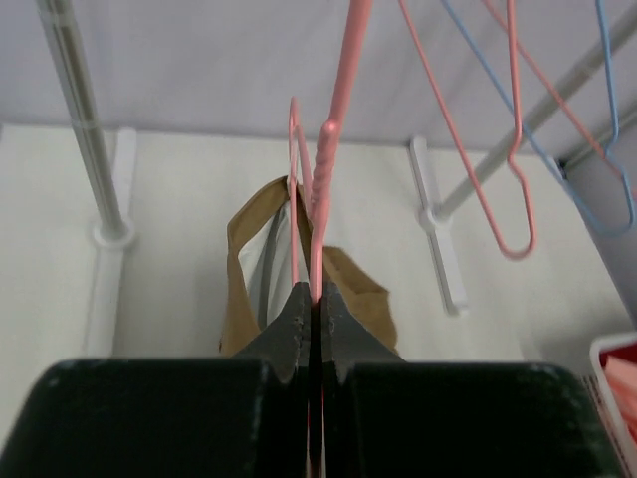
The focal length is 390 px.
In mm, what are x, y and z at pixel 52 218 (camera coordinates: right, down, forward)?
(-387, -34, 553)

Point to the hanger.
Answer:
(320, 199)

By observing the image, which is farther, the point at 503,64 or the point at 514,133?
the point at 503,64

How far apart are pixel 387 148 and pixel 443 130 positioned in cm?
11.5

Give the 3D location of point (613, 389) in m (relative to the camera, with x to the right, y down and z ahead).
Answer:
(0.413, 0.209, 0.545)

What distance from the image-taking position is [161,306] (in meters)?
0.538

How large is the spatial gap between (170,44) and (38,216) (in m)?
0.307

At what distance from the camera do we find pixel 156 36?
491mm

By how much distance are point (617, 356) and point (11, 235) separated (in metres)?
0.908

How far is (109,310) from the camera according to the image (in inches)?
19.97

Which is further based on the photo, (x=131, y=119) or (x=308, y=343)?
(x=131, y=119)

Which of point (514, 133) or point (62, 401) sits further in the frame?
point (514, 133)

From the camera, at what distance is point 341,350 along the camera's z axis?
0.081m

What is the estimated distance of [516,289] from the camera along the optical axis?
0.713 m

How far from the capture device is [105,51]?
0.496 meters

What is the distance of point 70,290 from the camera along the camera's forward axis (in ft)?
1.698

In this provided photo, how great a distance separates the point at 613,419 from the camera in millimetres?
531

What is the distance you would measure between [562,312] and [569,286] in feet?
0.213
